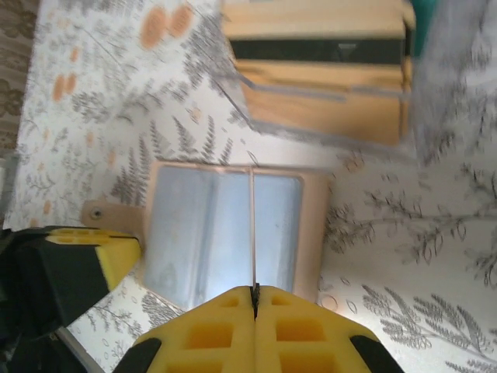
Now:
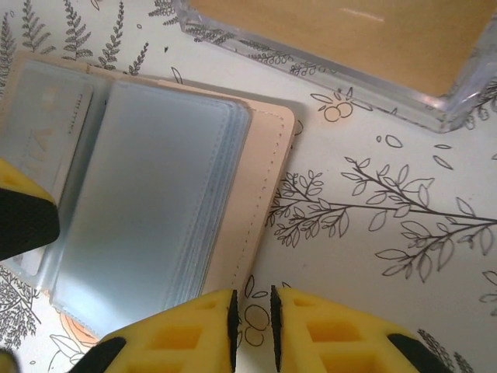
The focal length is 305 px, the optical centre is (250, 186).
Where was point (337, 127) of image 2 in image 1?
[356, 173]
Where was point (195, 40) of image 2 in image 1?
[259, 132]
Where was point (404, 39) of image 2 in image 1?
[375, 124]
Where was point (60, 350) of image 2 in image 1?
hidden
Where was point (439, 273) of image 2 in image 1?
[436, 257]
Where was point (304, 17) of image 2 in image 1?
[319, 118]
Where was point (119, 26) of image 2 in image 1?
[211, 132]
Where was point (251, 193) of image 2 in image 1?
[309, 224]
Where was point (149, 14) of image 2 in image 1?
[227, 120]
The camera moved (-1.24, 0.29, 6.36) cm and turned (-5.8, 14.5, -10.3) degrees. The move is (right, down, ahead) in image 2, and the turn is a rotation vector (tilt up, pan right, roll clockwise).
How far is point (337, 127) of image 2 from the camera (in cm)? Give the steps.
In image 1: (356, 173)
Lens distortion: small
Corrected for the turn = (356, 173) rotated by (5.8, -14.5, 10.3) degrees = (279, 155)
Parallax in x = 279 - 337 = -58 px
Pixels from centre = 279 - 250 = 29 px
Depth = (focal length * move right - pixels from centre * move ahead) / parallax = (305 * (-1.24) - 29 * 6.36) / (-58) = (-378.2 - 184.44) / (-58) = -562.64 / (-58) = 9.7 cm
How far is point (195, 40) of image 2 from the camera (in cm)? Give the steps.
In image 1: (259, 132)
Lens distortion: small
Corrected for the turn = (259, 132) rotated by (5.8, -14.5, 10.3) degrees = (193, 93)
Parallax in y = 93 - 40 = 53 px
Pixels from centre = 93 - 186 = -93 px
Depth = (focal length * move down - pixels from centre * move ahead) / parallax = (305 * 0.29 - (-93) * 6.36) / 53 = (88.45 - (-591.48)) / 53 = 679.93 / 53 = 12.8 cm
